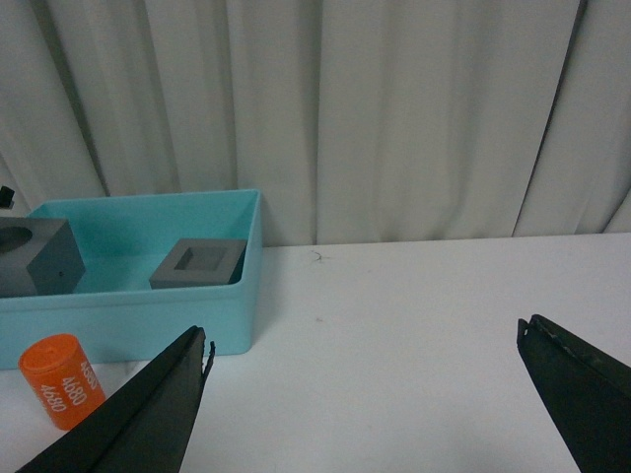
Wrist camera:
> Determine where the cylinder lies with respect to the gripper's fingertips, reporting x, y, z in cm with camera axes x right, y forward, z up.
(-22.5, 22.3, -8.2)
